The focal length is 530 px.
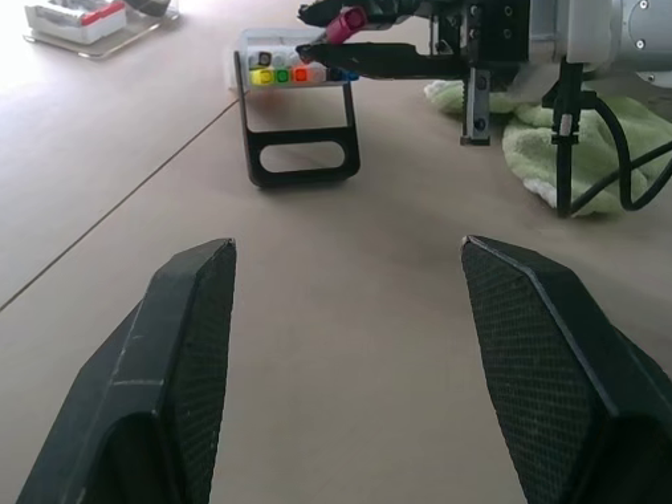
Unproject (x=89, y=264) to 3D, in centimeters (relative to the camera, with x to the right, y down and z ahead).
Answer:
(-13.7, 0.7, 28.6)

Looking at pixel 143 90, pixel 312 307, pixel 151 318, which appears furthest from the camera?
pixel 143 90

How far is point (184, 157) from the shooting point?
1.206 ft

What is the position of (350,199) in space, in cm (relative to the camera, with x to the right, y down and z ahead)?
(1.0, -3.5, 35.6)

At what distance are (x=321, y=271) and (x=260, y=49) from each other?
0.151 m

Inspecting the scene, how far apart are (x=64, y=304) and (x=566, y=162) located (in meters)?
0.279

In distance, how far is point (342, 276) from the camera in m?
0.303

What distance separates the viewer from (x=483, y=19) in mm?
250

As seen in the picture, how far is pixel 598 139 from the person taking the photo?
36.1 centimetres

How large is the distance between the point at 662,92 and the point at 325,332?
0.212 metres

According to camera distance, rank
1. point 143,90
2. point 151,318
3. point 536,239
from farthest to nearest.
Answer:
point 143,90
point 536,239
point 151,318

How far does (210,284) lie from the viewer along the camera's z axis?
0.080 m

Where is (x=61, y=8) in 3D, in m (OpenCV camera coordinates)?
(-0.246, -0.219, 0.448)

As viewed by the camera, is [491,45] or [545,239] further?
[545,239]

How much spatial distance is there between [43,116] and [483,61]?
1.050 feet

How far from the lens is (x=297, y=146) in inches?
14.85

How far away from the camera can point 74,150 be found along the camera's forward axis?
35.7 cm

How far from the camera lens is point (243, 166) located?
1.209 feet

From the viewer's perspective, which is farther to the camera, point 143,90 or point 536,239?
point 143,90

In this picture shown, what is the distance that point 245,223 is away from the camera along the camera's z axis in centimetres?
32.7

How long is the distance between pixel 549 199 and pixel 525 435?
304mm

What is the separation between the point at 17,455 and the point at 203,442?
0.187 metres

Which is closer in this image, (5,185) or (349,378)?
(349,378)
